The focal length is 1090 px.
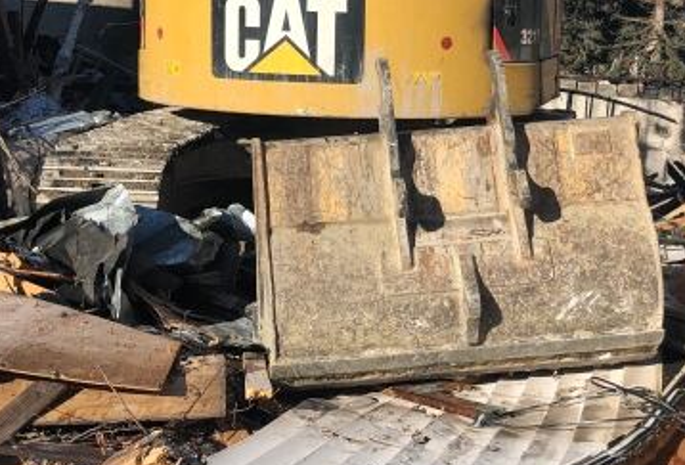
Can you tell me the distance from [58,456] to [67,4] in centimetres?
1280

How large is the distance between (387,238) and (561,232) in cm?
85

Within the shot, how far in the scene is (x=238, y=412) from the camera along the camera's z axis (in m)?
5.19

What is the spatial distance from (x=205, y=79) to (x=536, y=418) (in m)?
3.38

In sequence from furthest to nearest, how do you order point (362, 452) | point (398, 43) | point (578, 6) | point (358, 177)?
point (578, 6)
point (398, 43)
point (358, 177)
point (362, 452)

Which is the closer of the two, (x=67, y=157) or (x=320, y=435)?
(x=320, y=435)

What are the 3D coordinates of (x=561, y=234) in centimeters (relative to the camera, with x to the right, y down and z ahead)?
(107, 1, 528)

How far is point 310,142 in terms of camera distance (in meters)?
5.37

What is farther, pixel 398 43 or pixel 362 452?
pixel 398 43

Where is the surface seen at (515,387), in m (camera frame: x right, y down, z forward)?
(0.82, 0.73, 5.17)

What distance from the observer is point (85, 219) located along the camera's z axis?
640 cm

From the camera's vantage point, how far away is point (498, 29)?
6.91 meters

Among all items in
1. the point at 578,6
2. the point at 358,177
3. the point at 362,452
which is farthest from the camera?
the point at 578,6

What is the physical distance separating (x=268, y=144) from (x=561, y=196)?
1.47 m

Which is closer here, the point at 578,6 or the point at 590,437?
the point at 590,437

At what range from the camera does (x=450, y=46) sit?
22.2 feet

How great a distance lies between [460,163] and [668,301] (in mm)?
1327

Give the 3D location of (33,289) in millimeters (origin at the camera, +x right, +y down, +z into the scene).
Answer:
(-1638, 300, 5907)

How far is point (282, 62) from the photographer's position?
268 inches

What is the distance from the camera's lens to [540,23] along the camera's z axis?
7343 mm

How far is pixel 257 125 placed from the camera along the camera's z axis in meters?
7.94

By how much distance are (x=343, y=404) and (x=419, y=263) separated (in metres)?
0.75

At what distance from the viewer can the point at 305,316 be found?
5.10m
